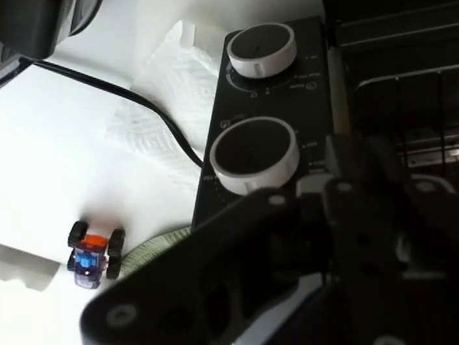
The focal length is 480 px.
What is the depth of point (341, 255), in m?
0.093
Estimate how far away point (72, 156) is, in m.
0.448
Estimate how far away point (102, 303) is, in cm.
8.6
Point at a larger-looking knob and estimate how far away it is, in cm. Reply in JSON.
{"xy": [254, 152], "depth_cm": 22.5}
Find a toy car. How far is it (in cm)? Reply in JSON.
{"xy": [96, 255], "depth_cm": 46.8}
